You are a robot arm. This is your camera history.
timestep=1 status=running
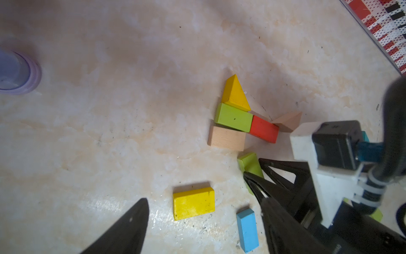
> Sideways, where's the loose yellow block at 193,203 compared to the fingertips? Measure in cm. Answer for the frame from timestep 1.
left 1.6 centimetres
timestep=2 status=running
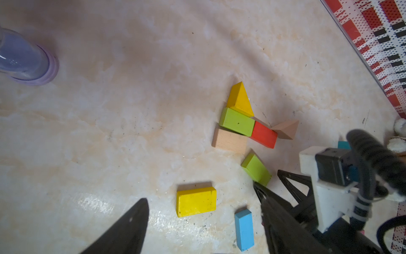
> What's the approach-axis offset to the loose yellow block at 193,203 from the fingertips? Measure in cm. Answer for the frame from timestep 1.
about 7.2 centimetres
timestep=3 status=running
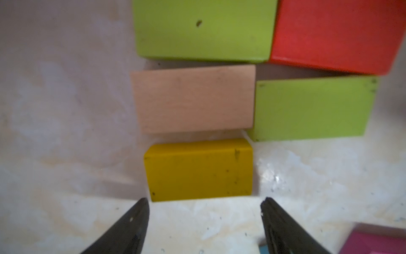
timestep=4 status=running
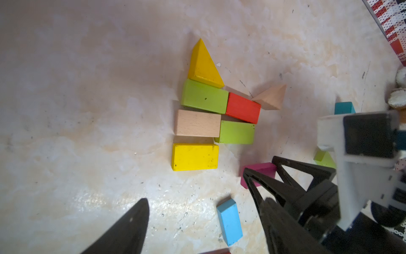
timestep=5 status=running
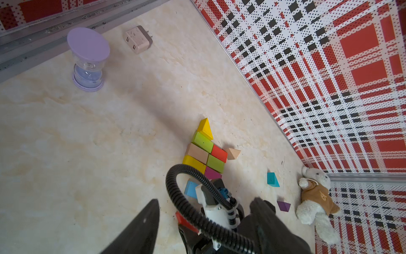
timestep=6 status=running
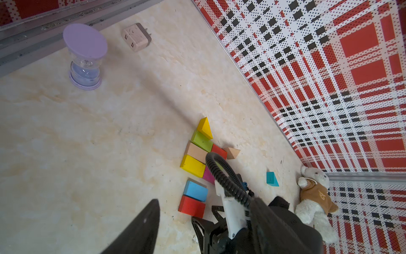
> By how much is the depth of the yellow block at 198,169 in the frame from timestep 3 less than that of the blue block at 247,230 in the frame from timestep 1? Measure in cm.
15.3 centimetres
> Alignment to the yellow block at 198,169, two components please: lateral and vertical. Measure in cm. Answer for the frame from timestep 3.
left 0.4 centimetres, up 3.0 centimetres
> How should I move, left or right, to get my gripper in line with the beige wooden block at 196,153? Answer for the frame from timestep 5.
left
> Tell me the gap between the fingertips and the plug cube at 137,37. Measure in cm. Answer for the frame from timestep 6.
about 34.1 centimetres
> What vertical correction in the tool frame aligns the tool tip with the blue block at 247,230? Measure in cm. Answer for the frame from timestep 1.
down 16.1 centimetres
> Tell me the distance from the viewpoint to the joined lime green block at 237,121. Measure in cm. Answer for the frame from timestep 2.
about 24.0 centimetres
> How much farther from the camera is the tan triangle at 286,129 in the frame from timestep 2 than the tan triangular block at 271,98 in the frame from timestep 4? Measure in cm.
5.6 centimetres
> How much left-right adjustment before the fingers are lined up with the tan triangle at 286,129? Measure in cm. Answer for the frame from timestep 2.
right 15.0 centimetres
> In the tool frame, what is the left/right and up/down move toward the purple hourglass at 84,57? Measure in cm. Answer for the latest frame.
left 15.0 centimetres, up 7.9 centimetres
